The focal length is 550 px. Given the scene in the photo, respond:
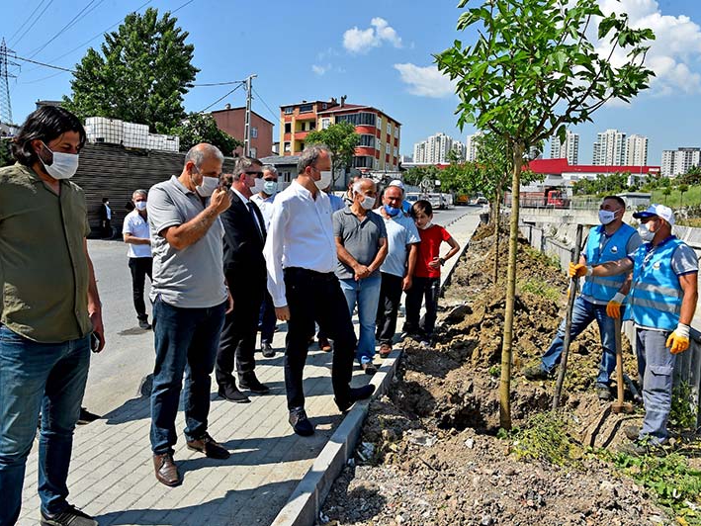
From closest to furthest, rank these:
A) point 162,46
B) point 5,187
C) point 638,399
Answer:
point 5,187, point 638,399, point 162,46

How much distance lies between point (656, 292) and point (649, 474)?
138cm

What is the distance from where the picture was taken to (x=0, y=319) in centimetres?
258

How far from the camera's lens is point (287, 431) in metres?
4.27

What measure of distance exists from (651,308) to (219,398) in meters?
3.68

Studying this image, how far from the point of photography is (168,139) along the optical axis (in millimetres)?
25792

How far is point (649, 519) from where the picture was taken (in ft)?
9.78

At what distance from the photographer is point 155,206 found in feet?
10.8

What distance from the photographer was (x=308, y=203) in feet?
13.3

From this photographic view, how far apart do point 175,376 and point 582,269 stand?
3501mm

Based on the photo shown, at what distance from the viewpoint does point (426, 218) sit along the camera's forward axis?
7.07m

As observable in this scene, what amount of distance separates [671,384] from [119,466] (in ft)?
13.3

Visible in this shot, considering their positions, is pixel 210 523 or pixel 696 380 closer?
pixel 210 523

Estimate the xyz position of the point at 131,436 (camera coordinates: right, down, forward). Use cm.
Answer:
(-165, 130, 416)

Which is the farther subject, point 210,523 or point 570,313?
point 570,313

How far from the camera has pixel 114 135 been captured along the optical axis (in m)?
22.5

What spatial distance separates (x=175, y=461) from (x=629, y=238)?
4294 millimetres

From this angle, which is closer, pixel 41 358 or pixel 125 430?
pixel 41 358

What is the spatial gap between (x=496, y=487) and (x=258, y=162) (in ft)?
12.5

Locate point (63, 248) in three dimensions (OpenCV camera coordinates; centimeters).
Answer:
(-140, -7, 271)

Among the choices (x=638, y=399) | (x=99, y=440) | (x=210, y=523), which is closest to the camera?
(x=210, y=523)

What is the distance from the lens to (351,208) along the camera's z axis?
5.70 metres

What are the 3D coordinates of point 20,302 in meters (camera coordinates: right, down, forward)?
(-1.52, 0.18, 2.57)
